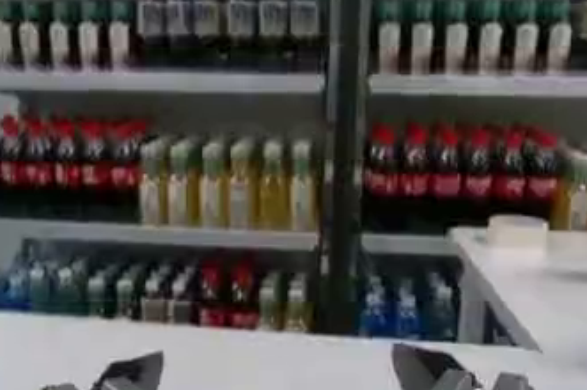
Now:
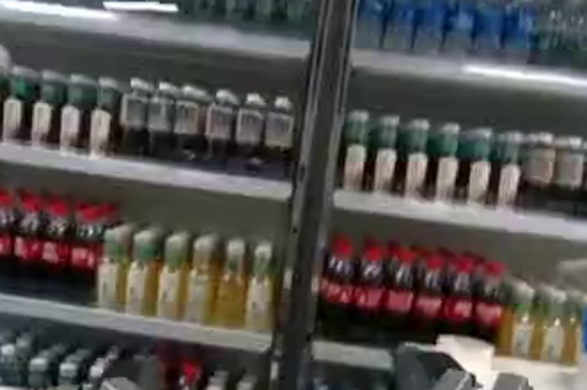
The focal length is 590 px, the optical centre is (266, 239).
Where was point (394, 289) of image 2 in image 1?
[440, 173]
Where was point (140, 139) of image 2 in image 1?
[162, 47]
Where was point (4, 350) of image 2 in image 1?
[62, 274]
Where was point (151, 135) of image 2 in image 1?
[172, 42]
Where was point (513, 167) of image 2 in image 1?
[564, 25]
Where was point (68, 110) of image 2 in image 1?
[84, 27]
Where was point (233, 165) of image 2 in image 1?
[261, 63]
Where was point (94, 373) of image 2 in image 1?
[150, 287]
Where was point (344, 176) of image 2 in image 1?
[379, 59]
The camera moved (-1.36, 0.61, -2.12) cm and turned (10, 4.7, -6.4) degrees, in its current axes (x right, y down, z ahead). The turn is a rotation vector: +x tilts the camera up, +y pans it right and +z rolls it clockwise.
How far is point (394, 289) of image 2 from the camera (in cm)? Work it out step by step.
Match in image 1: (440, 173)
Lens distortion: small
Without the rotation = (440, 173) rotated by (-10, -4.7, 6.4) degrees = (389, 293)
Parallax in x = 389 − 394 = -5 px, too small to triangulate
Depth ≈ 137.2 cm
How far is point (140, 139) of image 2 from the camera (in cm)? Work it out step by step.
Match in image 1: (162, 47)
Lens distortion: small
Without the rotation = (162, 47) rotated by (-10, -4.7, 6.4) degrees = (133, 141)
Parallax in x = 133 − 140 = -7 px, too small to triangulate
Depth ≈ 142.2 cm
